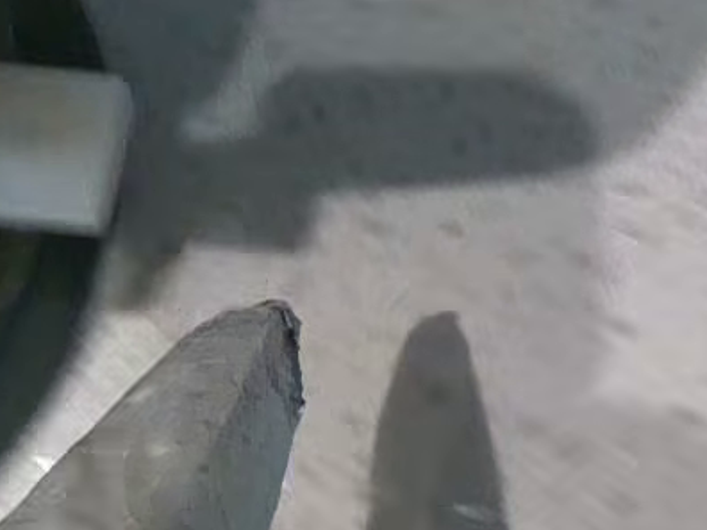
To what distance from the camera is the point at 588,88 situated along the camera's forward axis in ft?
0.62

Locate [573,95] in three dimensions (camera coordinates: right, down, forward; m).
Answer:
(0.036, -0.028, 0.189)

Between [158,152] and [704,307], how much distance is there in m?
0.09

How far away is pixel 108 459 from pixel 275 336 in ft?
0.09

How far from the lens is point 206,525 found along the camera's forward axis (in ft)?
0.34

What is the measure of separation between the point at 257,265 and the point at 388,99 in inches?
1.34

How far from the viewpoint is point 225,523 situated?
10.6 centimetres

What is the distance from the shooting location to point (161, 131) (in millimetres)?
200

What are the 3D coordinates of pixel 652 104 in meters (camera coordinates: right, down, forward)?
(0.048, -0.026, 0.186)

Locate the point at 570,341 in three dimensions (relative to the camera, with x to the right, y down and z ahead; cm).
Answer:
(3.3, 1.2, 17.7)

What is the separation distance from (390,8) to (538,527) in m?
0.09

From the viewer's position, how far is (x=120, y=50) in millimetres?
207

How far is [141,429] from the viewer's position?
108 millimetres

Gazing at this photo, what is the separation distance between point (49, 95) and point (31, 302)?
0.164 ft

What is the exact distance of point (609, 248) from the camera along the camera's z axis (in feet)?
0.59

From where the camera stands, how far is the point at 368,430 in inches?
7.07

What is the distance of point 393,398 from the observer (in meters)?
0.18
